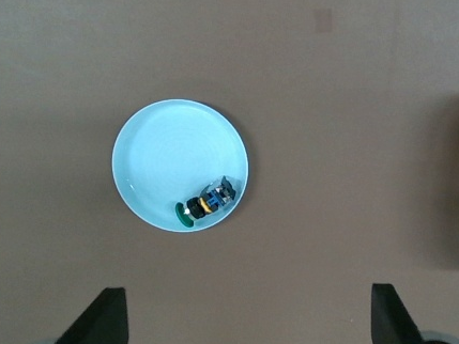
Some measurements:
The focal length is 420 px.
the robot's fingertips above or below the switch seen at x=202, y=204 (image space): Below.
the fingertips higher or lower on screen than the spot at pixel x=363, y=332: Higher.
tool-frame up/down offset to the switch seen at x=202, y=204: Down: 6.0 cm.
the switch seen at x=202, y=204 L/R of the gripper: Left.
